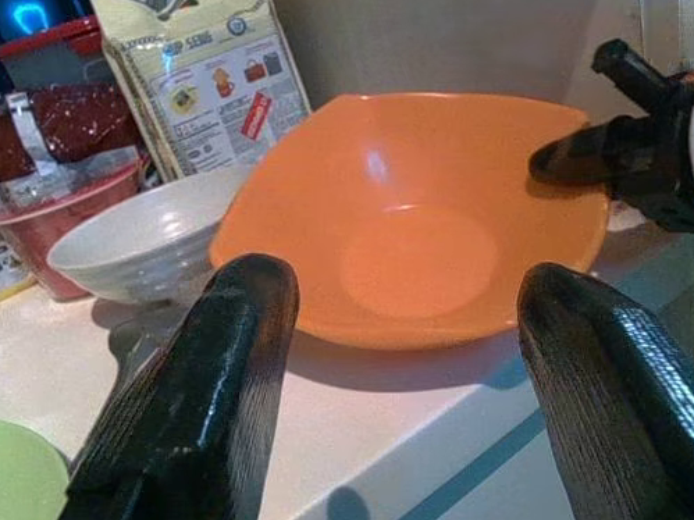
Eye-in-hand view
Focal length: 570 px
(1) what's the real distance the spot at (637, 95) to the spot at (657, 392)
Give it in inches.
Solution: About 7.3 in apart.
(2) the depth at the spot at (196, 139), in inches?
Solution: About 19.1 in from the camera.
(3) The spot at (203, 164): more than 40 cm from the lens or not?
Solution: yes
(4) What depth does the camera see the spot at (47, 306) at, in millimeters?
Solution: Approximately 480 mm.
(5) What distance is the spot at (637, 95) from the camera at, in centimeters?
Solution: The spot at (637, 95) sits about 21.2 cm away.
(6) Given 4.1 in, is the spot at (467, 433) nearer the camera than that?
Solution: no
